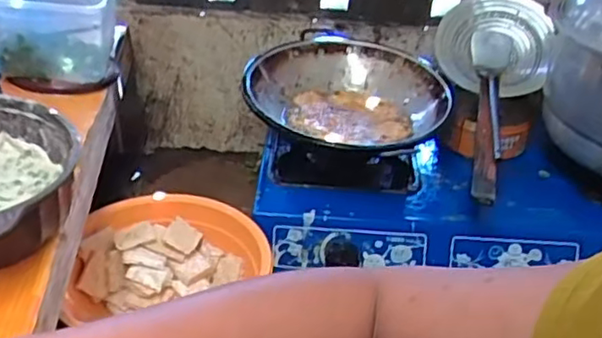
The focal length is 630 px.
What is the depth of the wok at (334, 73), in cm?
96.8
